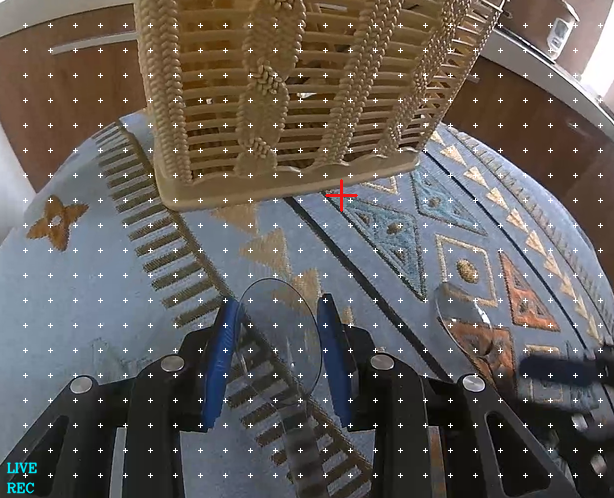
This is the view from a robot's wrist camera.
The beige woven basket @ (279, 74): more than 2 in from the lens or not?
Yes

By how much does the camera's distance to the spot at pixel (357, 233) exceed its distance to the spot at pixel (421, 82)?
~1.5 in

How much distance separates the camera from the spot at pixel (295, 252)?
~6.3 in

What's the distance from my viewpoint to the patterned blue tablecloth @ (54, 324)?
~4.2 in

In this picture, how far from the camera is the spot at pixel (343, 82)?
~4.7 in

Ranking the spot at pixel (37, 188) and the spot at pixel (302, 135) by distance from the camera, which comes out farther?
The spot at pixel (37, 188)

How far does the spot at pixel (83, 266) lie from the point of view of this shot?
~5.0 in

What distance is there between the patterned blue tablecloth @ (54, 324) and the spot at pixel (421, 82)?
~8.8 in

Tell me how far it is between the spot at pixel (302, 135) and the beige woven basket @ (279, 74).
~1.6 in

